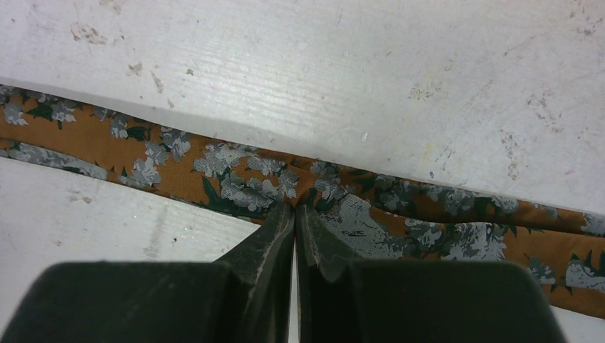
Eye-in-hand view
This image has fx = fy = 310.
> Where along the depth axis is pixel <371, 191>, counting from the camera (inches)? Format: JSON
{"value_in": 7.3}
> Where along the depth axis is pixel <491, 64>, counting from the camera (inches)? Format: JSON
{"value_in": 7.3}
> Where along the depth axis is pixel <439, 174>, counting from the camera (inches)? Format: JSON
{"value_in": 7.5}
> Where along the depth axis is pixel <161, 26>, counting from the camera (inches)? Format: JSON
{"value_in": 7.3}
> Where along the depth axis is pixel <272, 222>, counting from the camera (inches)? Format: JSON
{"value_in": 4.5}
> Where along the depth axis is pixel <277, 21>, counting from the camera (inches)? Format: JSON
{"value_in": 7.2}
